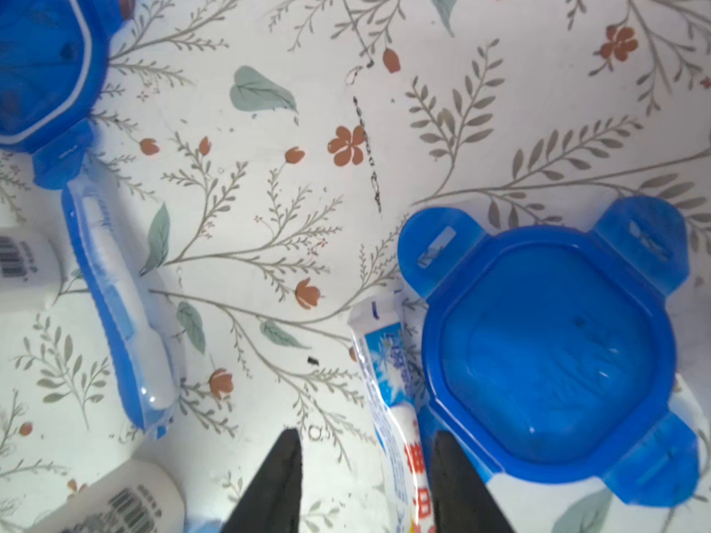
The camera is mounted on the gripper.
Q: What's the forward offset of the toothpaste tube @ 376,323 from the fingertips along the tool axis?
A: Close to 5 cm.
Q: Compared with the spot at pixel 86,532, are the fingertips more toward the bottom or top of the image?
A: The fingertips are nearer the top of the image than the spot at pixel 86,532.
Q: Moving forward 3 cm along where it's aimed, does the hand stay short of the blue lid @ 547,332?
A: yes
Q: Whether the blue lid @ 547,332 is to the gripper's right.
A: yes
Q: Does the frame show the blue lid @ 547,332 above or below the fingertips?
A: In the frame, the blue lid @ 547,332 is above the fingertips.
